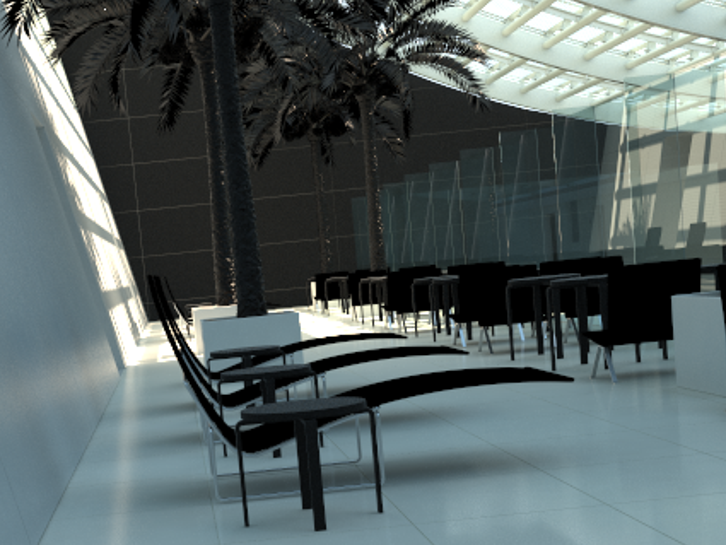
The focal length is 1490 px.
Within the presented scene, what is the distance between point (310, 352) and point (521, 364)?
5.44 metres

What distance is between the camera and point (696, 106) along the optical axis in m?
15.1

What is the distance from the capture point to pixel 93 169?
35.2 metres

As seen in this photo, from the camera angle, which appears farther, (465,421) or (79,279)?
(79,279)

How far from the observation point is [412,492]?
23.2ft

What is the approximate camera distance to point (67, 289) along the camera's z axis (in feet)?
44.7

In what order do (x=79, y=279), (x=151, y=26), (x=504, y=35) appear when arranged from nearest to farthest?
1. (x=79, y=279)
2. (x=151, y=26)
3. (x=504, y=35)

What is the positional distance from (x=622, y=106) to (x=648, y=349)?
3.86 m

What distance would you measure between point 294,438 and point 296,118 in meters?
30.0

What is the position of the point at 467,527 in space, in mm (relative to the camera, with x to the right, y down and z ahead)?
(426, 1039, 6081)

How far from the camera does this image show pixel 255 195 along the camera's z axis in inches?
1591

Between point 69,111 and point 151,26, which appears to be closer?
point 151,26

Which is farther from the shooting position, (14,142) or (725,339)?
(14,142)

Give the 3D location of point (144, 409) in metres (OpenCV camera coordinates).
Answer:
(-1.93, 1.20, 13.01)

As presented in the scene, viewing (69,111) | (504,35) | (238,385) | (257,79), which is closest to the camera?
(238,385)

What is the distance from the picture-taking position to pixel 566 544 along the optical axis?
5.58m

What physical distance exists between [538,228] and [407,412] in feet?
35.9

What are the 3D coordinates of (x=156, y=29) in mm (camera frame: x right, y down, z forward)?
(-2765, -3198, 20155)

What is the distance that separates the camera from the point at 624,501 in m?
6.39

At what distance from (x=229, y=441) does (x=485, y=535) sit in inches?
70.4

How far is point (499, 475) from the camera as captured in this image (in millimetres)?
7390

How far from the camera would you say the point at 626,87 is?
1565cm

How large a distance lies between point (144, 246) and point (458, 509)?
112 ft
